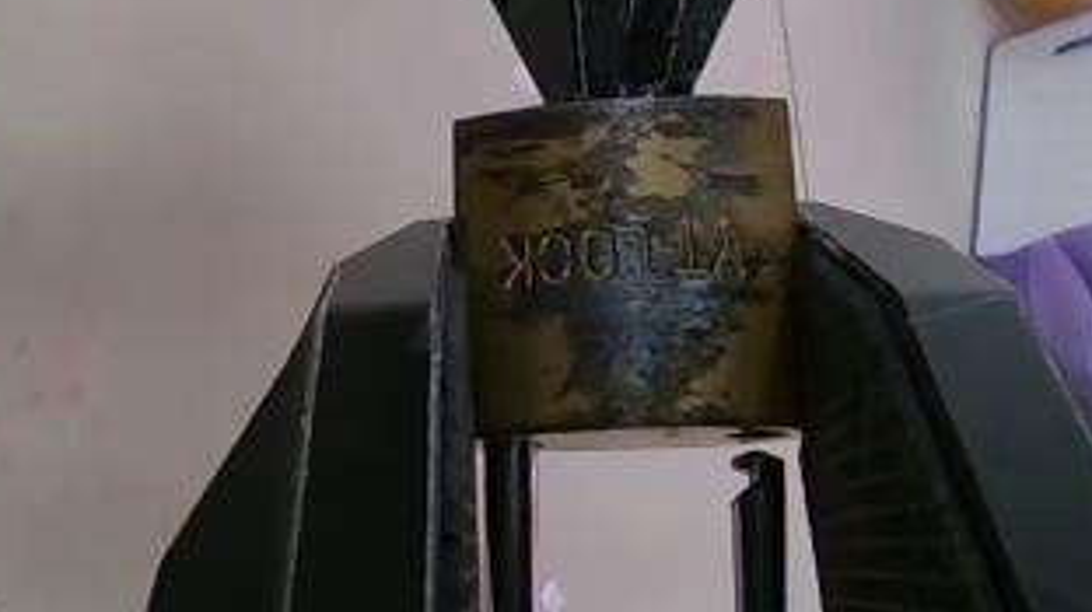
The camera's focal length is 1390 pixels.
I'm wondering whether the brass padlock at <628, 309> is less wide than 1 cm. No
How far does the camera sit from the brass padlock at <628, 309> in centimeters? About 8.9 cm from the camera.
